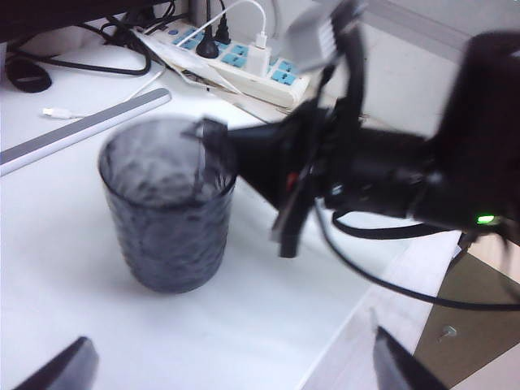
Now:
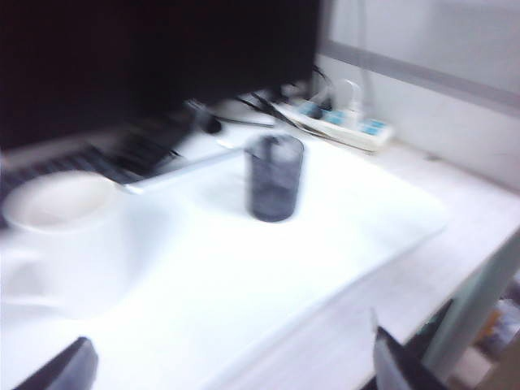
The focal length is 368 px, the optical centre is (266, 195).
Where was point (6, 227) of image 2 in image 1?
out of view
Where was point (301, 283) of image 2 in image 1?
out of view
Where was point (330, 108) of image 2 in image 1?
[229, 41]
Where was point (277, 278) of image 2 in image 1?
out of view
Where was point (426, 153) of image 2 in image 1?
hidden
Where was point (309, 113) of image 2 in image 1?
[196, 48]
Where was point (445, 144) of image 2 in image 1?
[377, 97]
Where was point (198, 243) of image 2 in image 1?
out of view
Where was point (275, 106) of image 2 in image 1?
[143, 37]
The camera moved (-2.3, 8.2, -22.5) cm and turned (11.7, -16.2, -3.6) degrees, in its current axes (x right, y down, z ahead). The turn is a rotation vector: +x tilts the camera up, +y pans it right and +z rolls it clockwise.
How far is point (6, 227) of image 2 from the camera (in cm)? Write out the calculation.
Same point in image 1: out of view, so can't triangulate
Estimated depth ≈ 45.0 cm
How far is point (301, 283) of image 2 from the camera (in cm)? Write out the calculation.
Same point in image 1: out of view, so can't triangulate
Estimated depth ≈ 41.4 cm
